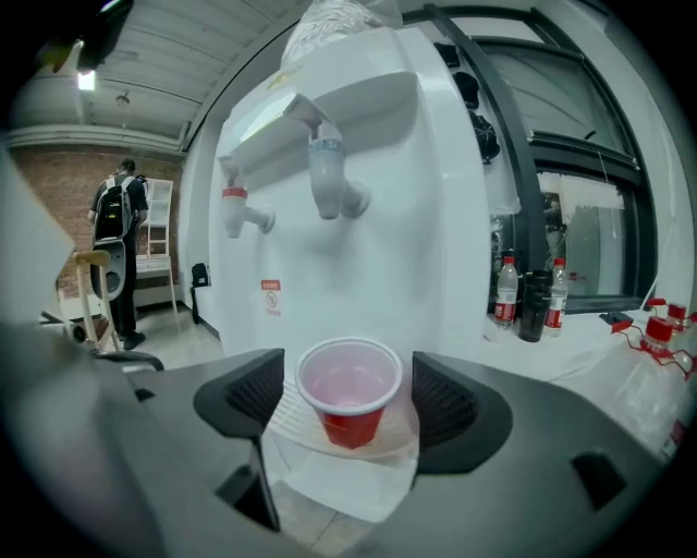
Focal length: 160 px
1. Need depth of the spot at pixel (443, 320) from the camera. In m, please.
It's 0.093 m away.
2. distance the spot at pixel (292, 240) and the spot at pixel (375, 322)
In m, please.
That's roughly 0.114 m.
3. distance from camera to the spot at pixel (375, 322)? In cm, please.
I'd say 13.3 cm.
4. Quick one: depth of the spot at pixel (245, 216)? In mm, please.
145 mm from the camera.
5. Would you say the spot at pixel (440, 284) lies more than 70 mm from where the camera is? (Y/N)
Y.
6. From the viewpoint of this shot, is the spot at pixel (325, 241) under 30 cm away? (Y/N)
Y.
